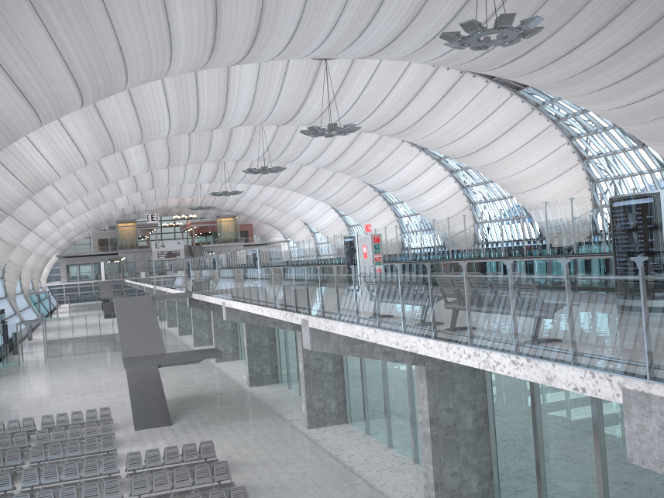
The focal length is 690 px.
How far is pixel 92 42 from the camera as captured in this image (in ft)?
87.6

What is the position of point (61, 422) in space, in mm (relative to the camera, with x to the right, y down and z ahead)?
(-10484, 6729, 26447)

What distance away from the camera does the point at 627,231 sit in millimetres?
10656

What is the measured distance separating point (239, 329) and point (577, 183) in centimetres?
3074

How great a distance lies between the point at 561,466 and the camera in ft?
46.1

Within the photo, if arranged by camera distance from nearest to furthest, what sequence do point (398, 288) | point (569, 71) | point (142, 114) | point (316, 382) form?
1. point (398, 288)
2. point (316, 382)
3. point (569, 71)
4. point (142, 114)

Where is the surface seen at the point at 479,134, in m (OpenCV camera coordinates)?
(11.68, -9.05, 54.47)

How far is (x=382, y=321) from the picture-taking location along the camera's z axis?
11.2 meters

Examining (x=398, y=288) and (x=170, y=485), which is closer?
(x=398, y=288)

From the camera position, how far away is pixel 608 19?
34.2 meters

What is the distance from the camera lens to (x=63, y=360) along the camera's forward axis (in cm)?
4997

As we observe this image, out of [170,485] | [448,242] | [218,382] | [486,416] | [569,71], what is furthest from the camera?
[569,71]

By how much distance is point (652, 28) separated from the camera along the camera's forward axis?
114ft

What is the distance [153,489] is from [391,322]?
1030 cm

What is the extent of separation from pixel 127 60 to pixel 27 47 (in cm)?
454

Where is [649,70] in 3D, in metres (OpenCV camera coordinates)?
(17.11, -9.60, 37.35)

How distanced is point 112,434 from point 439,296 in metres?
16.8

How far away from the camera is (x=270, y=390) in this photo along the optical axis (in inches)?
1317

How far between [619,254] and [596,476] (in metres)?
4.77

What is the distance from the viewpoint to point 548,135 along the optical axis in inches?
2119

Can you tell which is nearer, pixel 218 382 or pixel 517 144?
pixel 218 382

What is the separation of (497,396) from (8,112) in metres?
22.1

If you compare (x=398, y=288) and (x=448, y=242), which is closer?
(x=398, y=288)
